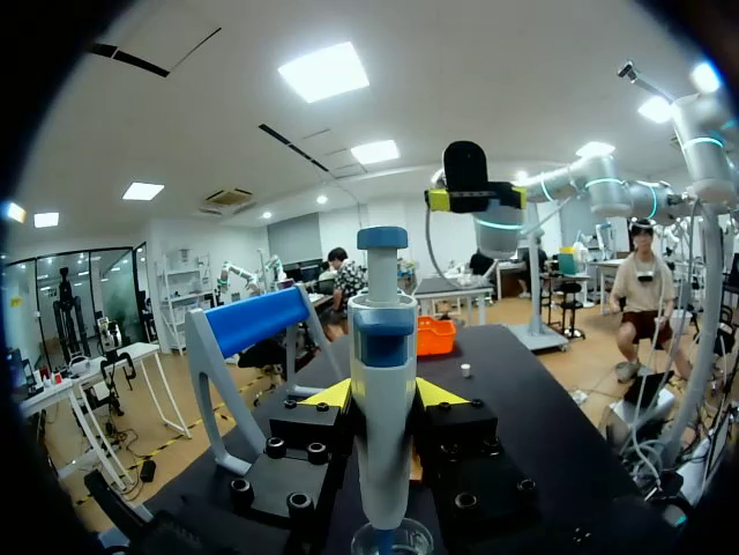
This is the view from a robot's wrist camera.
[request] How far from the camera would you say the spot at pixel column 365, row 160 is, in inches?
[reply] 129.9 inches
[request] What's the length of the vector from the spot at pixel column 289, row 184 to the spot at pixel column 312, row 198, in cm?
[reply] 80.2 centimeters
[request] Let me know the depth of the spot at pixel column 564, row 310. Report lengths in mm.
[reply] 2265 millimeters
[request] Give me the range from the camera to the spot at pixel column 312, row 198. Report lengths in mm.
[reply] 4539 millimeters
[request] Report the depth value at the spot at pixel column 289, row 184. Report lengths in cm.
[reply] 376.6 centimeters
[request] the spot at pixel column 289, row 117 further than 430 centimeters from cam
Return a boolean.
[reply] false
